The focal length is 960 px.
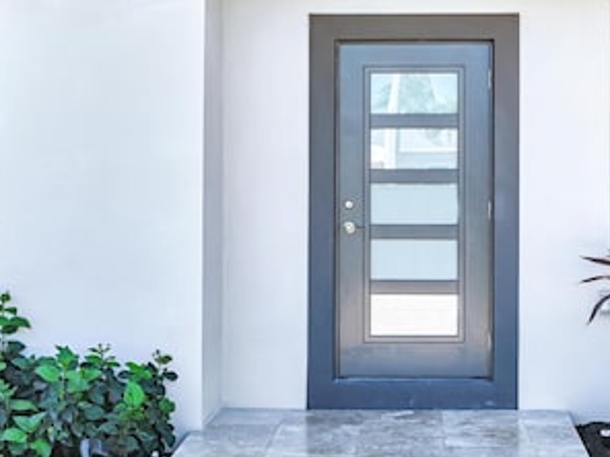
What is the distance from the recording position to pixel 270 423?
18.0 feet

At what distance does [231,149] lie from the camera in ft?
18.9

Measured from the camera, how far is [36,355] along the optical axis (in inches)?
218

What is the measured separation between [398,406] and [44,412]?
1982 mm

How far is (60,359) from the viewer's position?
16.6ft

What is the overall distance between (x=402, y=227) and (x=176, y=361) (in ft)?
4.97

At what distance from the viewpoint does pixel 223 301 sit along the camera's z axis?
581 centimetres

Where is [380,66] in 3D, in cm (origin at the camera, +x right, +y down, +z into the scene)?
(45, -96, 566)

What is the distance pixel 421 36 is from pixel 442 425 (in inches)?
88.3

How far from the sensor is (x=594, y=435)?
5228 millimetres

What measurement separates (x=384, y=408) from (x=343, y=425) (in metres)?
0.40

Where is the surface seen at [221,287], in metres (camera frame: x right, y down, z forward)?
(-0.48, 0.34, 5.78)

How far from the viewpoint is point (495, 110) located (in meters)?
5.54

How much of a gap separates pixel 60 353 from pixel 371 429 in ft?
5.52

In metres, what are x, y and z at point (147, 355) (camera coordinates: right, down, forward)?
(-0.86, 0.70, 5.45)

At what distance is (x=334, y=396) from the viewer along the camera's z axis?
18.9 ft

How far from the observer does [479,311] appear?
223 inches

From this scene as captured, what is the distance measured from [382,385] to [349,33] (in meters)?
2.10
